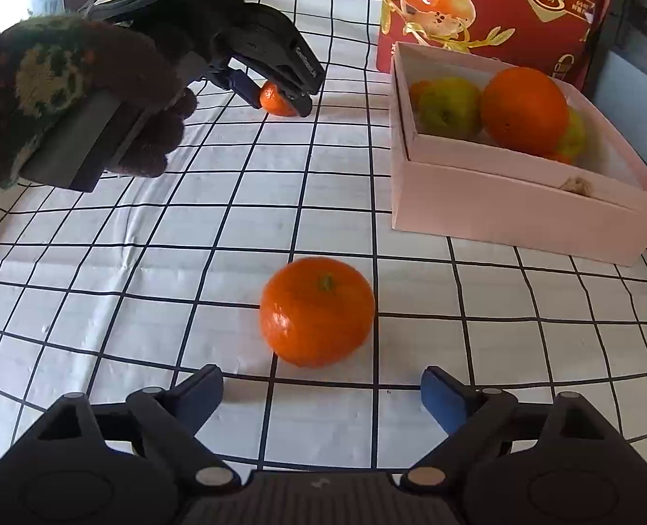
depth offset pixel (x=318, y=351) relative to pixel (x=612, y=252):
-59 mm
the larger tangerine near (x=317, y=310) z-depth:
138 mm
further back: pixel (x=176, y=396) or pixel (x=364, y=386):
pixel (x=364, y=386)
